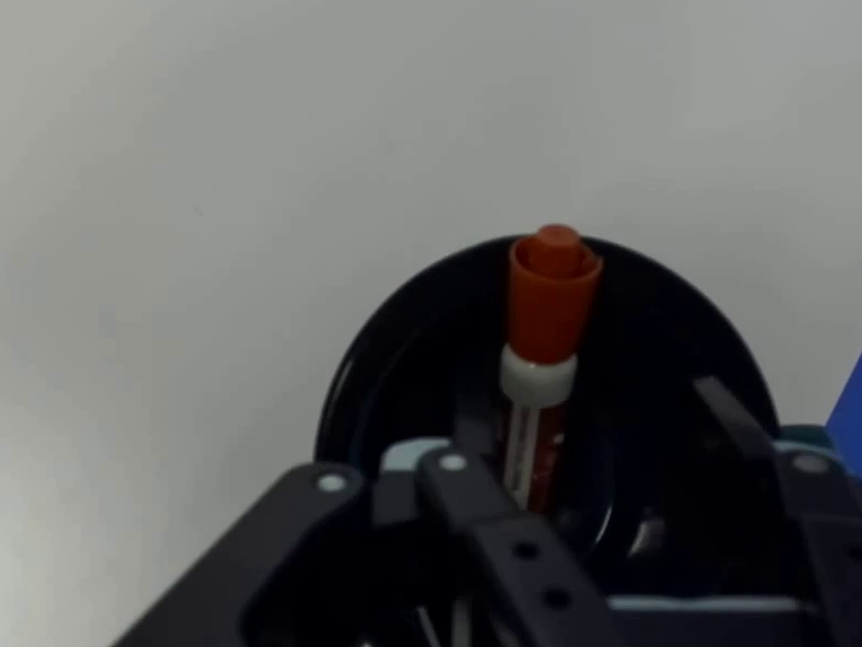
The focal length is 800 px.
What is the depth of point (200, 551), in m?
0.24
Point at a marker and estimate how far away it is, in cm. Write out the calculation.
Position in the image: (554, 266)
Opposite edges: (500, 357), (574, 373)
Apparent size = √((574 - 500)² + (373 - 357)²) = 76 px
True size ≈ 1.6 cm
Depth = focal length × true size / apparent size = 800 × 1.6 / 76 = 16.8 cm
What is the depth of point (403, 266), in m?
0.27
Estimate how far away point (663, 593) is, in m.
0.19
